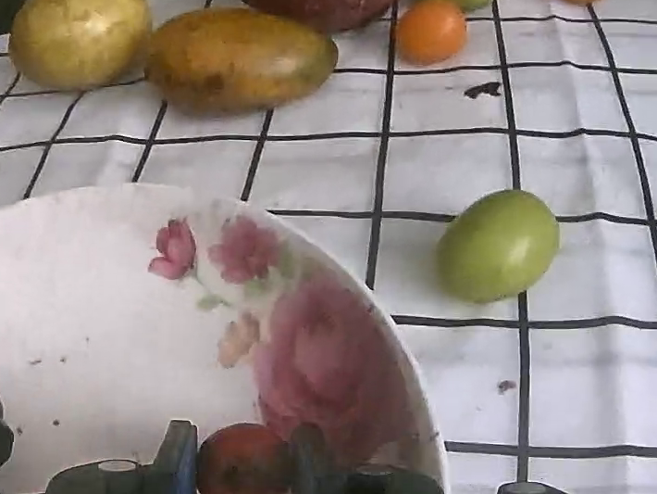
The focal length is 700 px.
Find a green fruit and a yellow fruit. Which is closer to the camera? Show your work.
Green fruit: pixel (498, 246), depth ≈ 18.2 cm
Yellow fruit: pixel (79, 31), depth ≈ 27.1 cm
Comparison: 18.2 < 27.1
Closer to the camera: green fruit
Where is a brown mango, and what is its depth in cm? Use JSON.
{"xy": [241, 60], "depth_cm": 24.8}
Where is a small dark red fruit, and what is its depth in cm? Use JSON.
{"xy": [243, 468], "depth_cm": 12.7}
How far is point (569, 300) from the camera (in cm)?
18.8
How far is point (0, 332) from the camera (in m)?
0.21
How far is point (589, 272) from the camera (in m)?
0.19
